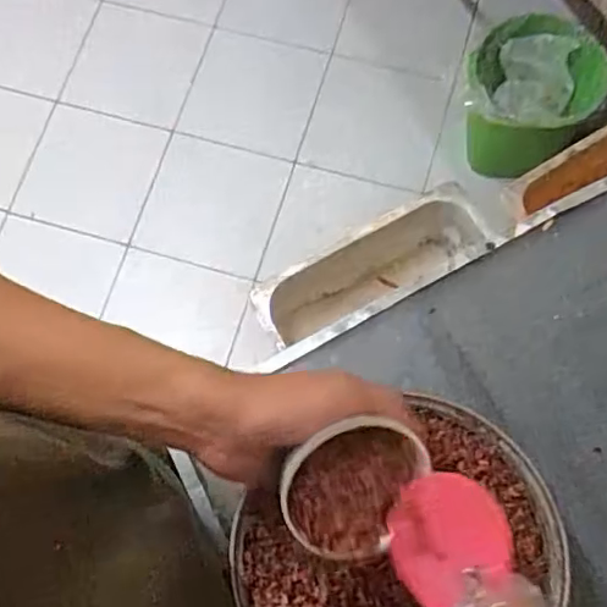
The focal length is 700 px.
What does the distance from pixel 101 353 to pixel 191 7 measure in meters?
1.681

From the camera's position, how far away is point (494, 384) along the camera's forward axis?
658mm

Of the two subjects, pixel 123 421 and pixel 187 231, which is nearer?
pixel 123 421

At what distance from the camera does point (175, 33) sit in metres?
1.843

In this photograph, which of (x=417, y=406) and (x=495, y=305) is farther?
(x=495, y=305)

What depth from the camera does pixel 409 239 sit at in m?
1.049

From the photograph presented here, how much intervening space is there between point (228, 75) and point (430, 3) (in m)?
0.577

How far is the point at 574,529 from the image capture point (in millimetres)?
631

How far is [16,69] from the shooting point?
1798 millimetres

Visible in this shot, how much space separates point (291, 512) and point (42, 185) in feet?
4.927

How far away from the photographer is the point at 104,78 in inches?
70.25

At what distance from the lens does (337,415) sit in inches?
16.36

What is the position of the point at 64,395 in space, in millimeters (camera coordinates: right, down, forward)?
(-132, 51, 384)

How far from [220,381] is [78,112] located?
152.8 centimetres

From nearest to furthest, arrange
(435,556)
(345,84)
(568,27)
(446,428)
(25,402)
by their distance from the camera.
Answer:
(25,402) → (435,556) → (446,428) → (568,27) → (345,84)

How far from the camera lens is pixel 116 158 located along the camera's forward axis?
5.654 ft

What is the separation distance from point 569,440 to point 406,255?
0.464 m

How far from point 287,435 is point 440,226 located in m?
0.684

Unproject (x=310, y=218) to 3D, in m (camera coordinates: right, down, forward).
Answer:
(0.017, -0.198, 1.634)

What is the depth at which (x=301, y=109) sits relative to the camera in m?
1.833

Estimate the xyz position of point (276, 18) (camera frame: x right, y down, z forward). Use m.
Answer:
(-0.069, -0.733, 1.830)

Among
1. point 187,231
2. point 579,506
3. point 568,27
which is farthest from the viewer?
point 187,231

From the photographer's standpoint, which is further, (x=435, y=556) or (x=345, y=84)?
(x=345, y=84)
